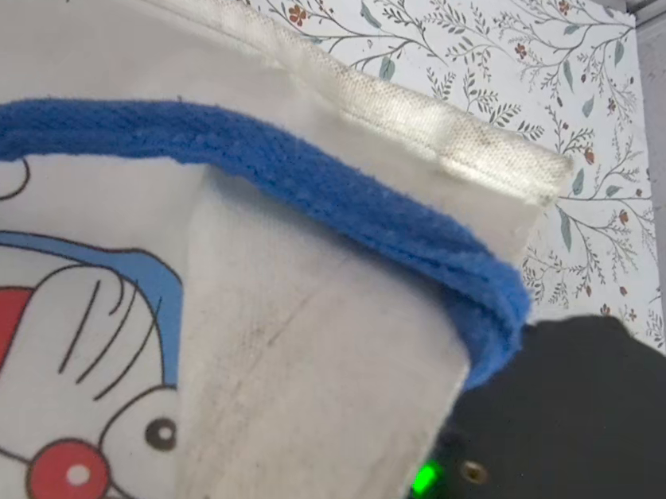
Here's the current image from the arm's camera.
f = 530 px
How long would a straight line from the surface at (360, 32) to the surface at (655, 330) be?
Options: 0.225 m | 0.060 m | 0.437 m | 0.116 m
0.437 m

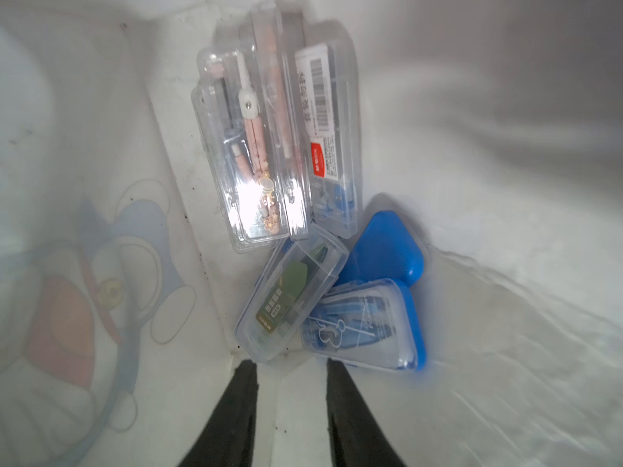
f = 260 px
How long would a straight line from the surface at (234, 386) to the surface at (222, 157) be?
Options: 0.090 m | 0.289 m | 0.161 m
0.161 m

